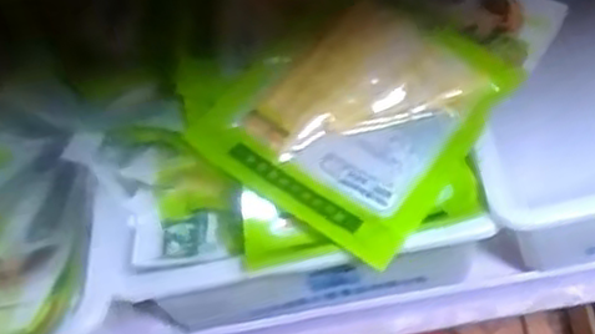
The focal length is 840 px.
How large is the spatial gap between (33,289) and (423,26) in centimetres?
31.3

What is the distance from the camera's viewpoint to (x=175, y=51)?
2.075ft

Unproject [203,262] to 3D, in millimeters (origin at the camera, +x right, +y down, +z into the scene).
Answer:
(-60, 62, 578)

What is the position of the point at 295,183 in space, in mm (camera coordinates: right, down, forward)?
(-1, 11, 578)

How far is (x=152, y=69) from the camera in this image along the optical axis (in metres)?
0.63

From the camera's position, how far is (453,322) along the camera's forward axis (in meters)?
0.66

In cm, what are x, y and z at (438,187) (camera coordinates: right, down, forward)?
(9.7, 1.4, 57.5)

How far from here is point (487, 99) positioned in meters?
0.59

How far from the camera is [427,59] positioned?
0.60 m

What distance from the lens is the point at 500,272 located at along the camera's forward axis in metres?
0.63

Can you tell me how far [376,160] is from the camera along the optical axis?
1.913 ft

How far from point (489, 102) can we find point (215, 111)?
19.5 cm

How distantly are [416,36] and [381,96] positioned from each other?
0.178ft

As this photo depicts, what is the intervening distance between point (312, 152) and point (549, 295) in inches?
8.90

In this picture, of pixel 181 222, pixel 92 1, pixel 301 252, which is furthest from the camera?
pixel 92 1

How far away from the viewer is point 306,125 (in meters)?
0.59

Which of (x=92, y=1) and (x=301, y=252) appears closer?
(x=301, y=252)

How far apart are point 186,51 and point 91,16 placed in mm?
97

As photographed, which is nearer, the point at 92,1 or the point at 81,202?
the point at 81,202

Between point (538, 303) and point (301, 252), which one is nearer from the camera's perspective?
point (301, 252)

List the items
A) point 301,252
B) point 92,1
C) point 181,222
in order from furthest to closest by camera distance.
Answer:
point 92,1
point 181,222
point 301,252

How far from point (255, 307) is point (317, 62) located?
0.18m

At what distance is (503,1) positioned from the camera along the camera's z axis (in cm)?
63.2
